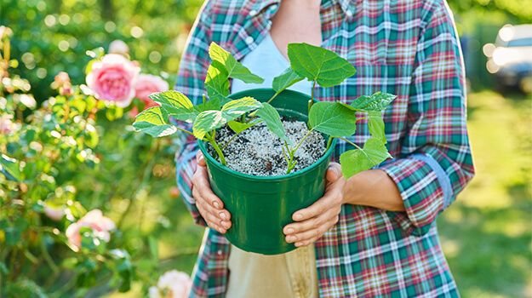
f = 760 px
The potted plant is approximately 34.8 centimetres in width.
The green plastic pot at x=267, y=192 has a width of 16.3 centimetres.
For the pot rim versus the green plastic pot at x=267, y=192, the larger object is the green plastic pot.
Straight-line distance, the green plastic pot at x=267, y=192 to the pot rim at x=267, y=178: 3.7 centimetres.
